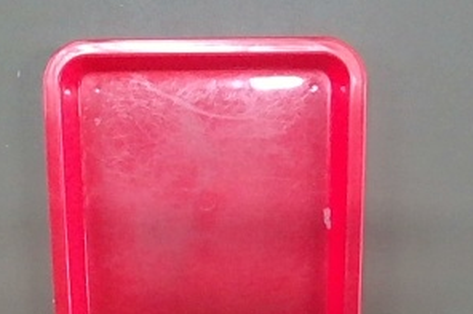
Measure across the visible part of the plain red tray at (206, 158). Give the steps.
True size ≈ 26.7 cm
Edge pixels: (51, 229), (361, 229)
Apparent size = 361 - 51 = 310 px
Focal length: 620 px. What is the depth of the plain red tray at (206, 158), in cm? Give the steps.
Distance = focal length × true size / apparent size = 620 × 26.7 / 310 = 53.4 cm
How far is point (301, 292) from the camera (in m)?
0.567
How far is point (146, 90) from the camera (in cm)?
53.8
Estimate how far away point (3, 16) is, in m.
0.532
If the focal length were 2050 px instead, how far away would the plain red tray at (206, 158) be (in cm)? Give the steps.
Distance = focal length × true size / apparent size = 2050 × 26.7 / 310 = 176.6 cm
